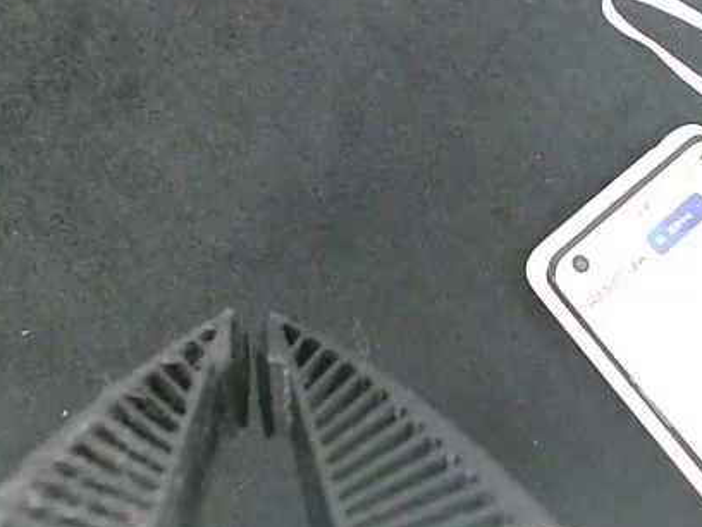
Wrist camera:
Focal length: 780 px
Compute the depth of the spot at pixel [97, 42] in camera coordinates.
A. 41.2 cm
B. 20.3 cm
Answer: B.
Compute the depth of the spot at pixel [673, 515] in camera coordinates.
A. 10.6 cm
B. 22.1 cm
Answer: B.
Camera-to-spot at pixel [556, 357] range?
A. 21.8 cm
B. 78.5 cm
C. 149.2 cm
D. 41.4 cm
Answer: A.
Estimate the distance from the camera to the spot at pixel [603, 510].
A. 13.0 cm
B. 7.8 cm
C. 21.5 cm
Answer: C.
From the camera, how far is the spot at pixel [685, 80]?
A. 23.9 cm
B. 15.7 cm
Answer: A.
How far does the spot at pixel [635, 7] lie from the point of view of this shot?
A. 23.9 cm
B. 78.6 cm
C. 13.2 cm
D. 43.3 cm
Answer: A.
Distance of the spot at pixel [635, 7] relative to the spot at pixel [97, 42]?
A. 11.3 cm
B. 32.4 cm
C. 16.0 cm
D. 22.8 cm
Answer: C.
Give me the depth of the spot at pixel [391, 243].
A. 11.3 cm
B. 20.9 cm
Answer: B.
